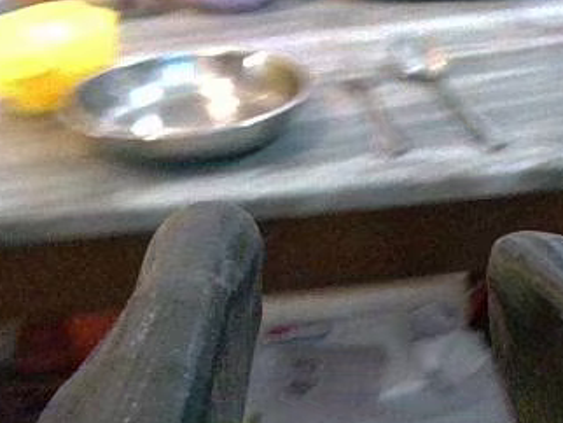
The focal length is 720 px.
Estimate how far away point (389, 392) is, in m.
0.844
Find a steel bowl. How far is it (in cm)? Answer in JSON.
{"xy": [179, 100], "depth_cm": 47.1}
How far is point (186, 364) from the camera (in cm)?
6.4
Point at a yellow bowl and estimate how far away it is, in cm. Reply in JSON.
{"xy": [35, 53], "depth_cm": 45.7}
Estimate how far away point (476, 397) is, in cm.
83.5
